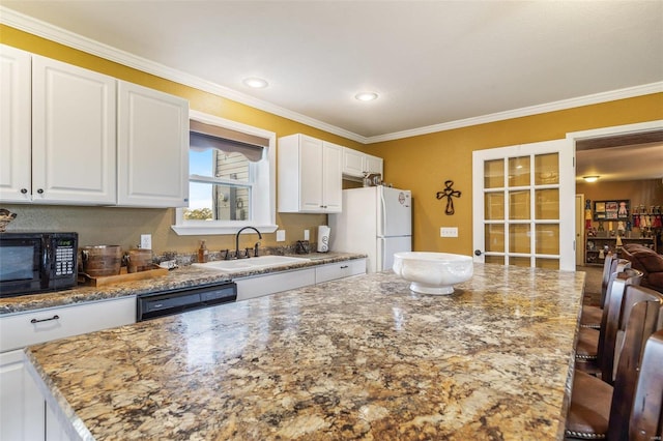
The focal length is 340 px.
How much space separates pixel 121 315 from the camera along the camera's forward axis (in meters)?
1.82

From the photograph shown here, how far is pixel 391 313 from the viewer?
115 centimetres

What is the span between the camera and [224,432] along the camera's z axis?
0.48m

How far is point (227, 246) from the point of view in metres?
3.05

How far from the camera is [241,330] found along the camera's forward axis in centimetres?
95

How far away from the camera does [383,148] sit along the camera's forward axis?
4.60m

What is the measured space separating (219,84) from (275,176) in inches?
39.1

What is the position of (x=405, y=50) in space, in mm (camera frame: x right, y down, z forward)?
(508, -1170, 2309)

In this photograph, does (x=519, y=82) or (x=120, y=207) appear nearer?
(x=120, y=207)

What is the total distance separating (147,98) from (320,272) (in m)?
1.90

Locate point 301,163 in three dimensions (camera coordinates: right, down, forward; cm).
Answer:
(-30, -58, 337)

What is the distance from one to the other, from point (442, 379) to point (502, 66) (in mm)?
2639

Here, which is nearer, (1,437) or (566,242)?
(1,437)

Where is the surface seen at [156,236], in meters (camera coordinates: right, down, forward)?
(-1.33, 0.12, 2.56)

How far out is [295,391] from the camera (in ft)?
1.98

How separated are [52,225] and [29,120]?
0.64 meters

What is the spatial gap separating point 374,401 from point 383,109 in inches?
130

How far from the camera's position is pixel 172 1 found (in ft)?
5.97

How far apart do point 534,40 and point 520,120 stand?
152cm

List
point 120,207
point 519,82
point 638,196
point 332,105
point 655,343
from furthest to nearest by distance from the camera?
point 638,196, point 332,105, point 519,82, point 120,207, point 655,343

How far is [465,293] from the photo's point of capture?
147cm

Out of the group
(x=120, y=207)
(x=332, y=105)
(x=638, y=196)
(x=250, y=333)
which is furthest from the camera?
(x=638, y=196)

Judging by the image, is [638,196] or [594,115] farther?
[638,196]
